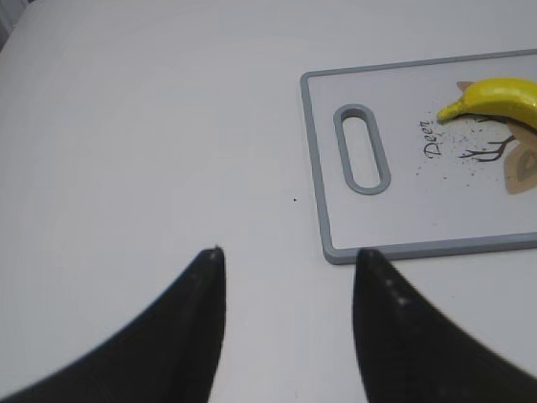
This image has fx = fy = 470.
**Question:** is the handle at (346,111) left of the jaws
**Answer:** No

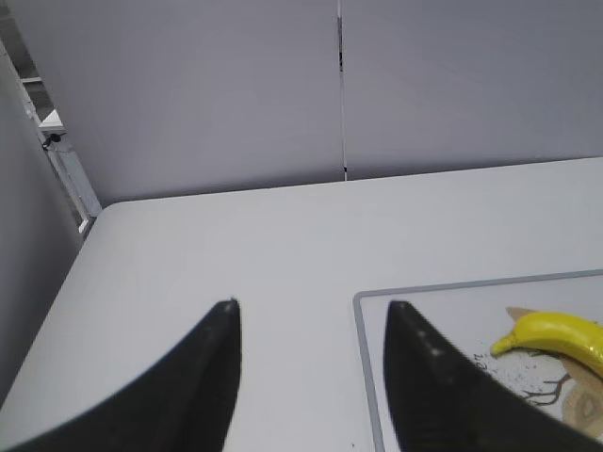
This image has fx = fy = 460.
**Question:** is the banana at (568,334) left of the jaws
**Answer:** No

